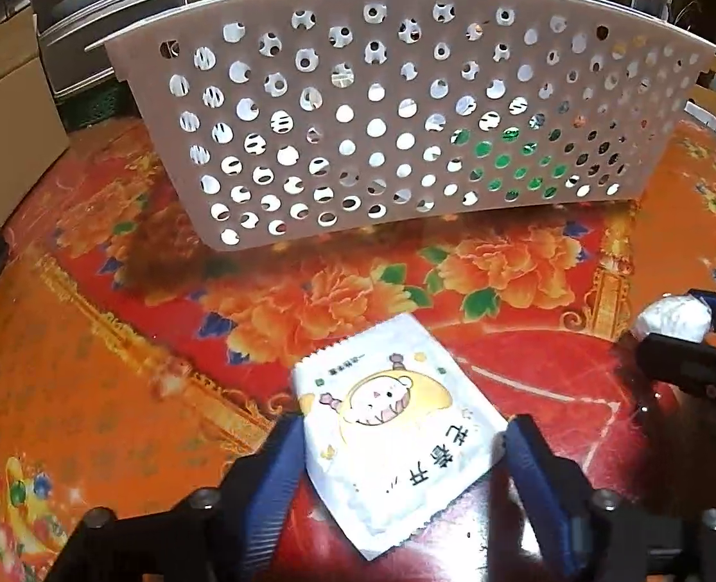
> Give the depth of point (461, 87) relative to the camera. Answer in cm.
Roughly 13.2 cm.
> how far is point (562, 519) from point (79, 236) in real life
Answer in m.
Looks like 0.314 m.
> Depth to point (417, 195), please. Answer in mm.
Roughly 177 mm.
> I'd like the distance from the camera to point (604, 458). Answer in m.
About 0.112 m.
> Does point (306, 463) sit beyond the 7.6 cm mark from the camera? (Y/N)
Y
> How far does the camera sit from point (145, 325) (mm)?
It's about 170 mm away.
